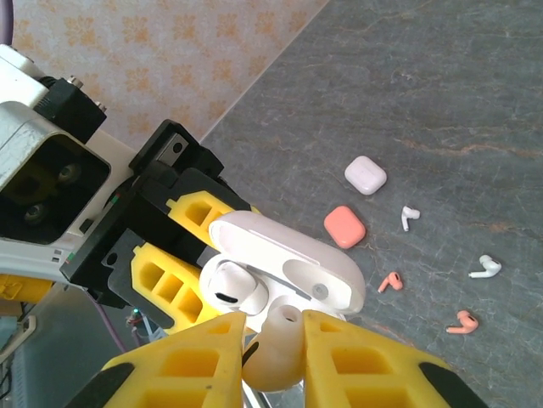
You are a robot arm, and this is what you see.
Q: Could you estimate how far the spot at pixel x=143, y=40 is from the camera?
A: The spot at pixel x=143, y=40 sits about 64.2 centimetres away.
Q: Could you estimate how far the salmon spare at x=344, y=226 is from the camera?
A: The salmon spare at x=344, y=226 sits about 46.2 centimetres away.
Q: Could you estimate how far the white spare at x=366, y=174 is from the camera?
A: The white spare at x=366, y=174 sits about 47.4 centimetres away.
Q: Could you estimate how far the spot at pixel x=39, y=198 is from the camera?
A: The spot at pixel x=39, y=198 sits about 11.1 centimetres away.
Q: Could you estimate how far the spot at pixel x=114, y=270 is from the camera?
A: The spot at pixel x=114, y=270 sits about 15.2 centimetres away.
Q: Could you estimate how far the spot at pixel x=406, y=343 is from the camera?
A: The spot at pixel x=406, y=343 sits about 38.2 centimetres away.
